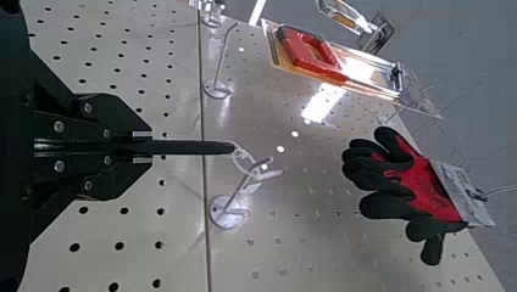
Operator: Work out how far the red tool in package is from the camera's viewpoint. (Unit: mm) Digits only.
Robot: 327
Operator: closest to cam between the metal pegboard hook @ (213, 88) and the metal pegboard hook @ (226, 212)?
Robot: metal pegboard hook @ (226, 212)
